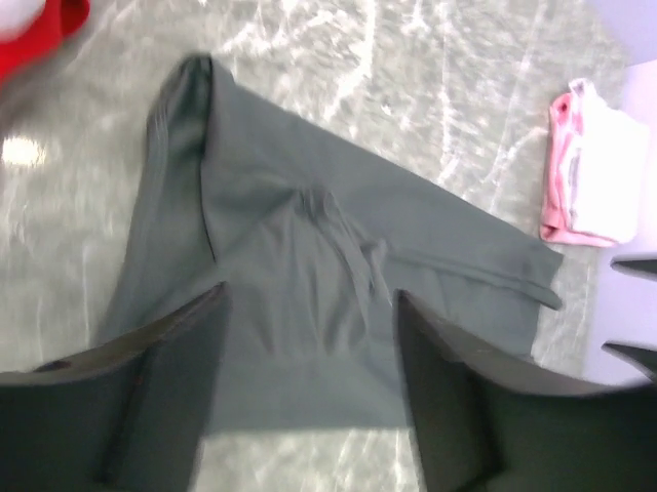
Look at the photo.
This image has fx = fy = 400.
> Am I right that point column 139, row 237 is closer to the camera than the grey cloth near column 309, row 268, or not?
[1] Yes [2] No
1
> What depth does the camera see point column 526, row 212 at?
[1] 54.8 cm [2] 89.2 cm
1
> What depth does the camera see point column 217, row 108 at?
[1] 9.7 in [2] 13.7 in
1
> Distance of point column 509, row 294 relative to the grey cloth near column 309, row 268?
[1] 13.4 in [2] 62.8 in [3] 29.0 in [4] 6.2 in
1
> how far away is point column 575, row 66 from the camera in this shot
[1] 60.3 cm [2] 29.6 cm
1
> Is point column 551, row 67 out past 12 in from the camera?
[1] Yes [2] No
1
